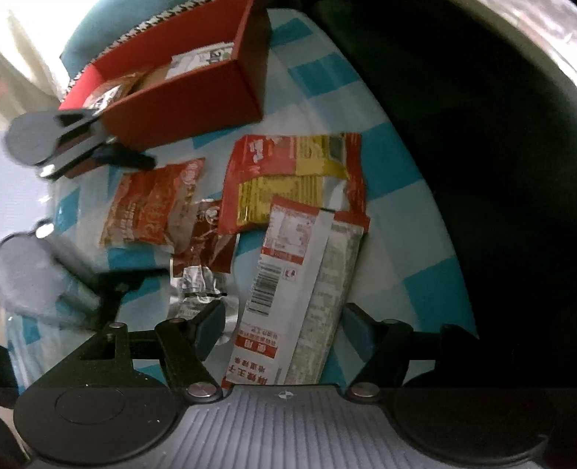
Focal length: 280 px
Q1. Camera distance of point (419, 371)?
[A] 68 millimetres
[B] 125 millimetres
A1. B

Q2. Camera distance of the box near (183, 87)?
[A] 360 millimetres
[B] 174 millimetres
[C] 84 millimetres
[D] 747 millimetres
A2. B

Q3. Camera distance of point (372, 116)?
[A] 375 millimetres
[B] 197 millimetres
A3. B

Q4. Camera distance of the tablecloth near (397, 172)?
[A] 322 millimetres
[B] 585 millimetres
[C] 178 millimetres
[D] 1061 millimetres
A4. C

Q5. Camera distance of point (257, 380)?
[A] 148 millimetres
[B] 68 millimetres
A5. A

